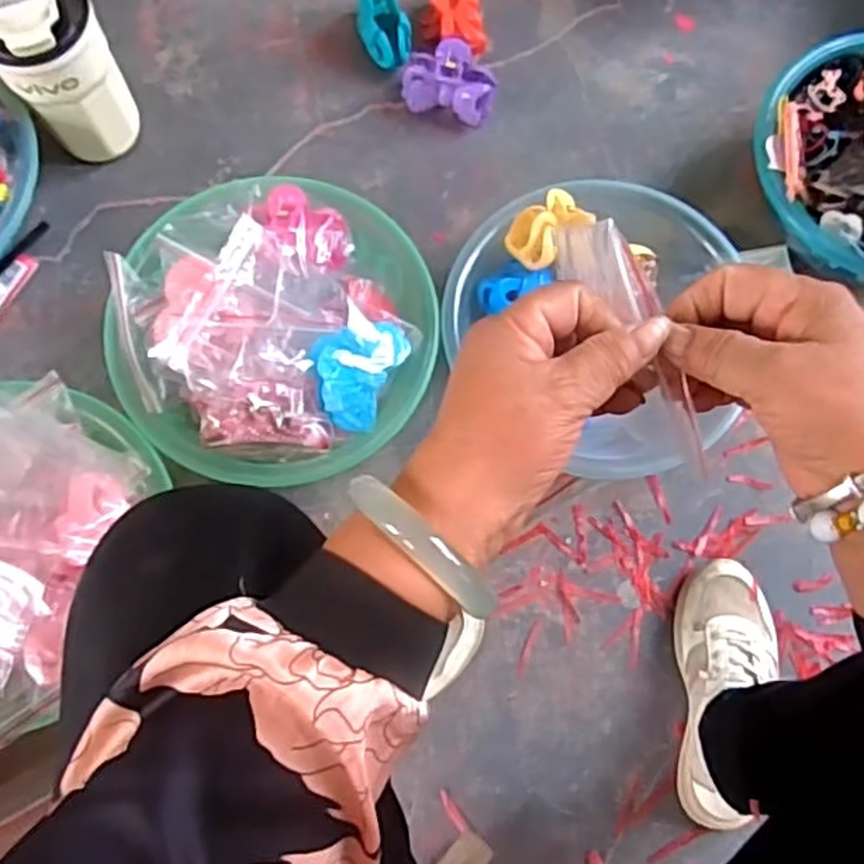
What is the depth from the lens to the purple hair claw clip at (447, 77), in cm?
70.0
